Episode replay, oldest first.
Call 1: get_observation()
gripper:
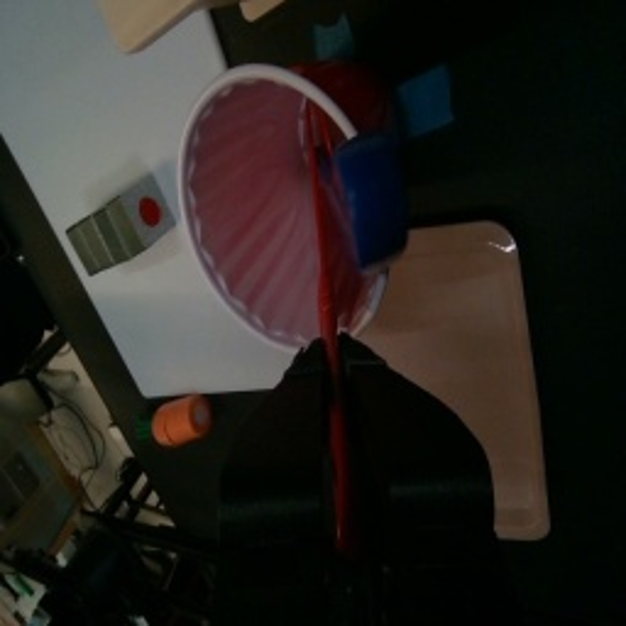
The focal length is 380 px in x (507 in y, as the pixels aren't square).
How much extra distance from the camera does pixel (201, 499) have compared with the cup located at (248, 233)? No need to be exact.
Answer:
34 cm
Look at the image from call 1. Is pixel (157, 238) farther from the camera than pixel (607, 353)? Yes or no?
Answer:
yes
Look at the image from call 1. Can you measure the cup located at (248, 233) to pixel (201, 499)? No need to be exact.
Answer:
43 cm
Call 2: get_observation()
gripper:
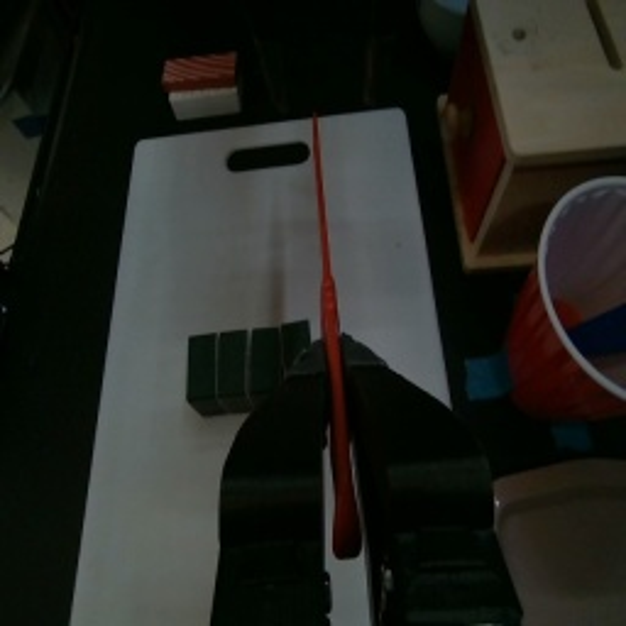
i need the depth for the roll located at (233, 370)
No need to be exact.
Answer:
27 cm
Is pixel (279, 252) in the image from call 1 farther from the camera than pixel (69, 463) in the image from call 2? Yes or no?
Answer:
no
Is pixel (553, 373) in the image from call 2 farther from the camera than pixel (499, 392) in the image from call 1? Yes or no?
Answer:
no
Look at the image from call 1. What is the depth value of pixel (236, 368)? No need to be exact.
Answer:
40 cm
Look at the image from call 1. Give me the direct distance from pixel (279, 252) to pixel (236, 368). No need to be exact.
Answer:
19 cm
